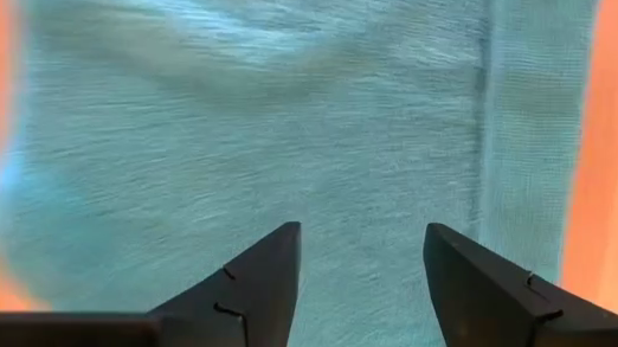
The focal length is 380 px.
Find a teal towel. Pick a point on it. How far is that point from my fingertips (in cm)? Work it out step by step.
Where the fingertips would meet: at (365, 241), depth ~ 11.0 cm
Teal towel: at (341, 95), depth ~ 17.1 cm
Ahead = object depth - fingertip depth = 17.1 - 11.0 = 6.1 cm
Right of the fingertips ~ -0.5 cm
Down from the fingertips ~ -5.5 cm
Total distance = sqrt(ahead**2 + right**2 + down**2) = sqrt(6.1**2 + (-0.5)**2 + (-5.5)**2) = 8.2 cm
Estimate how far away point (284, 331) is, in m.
0.085
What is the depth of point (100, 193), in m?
0.167
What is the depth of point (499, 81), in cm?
17.7
